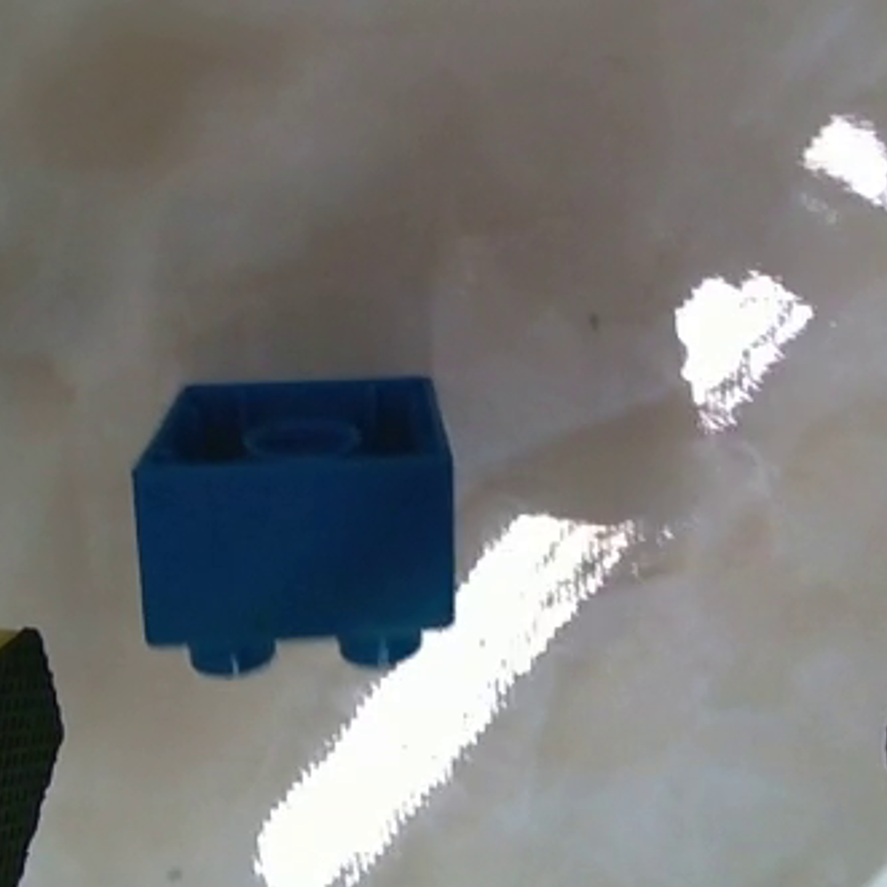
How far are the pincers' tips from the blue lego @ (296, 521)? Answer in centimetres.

2.4

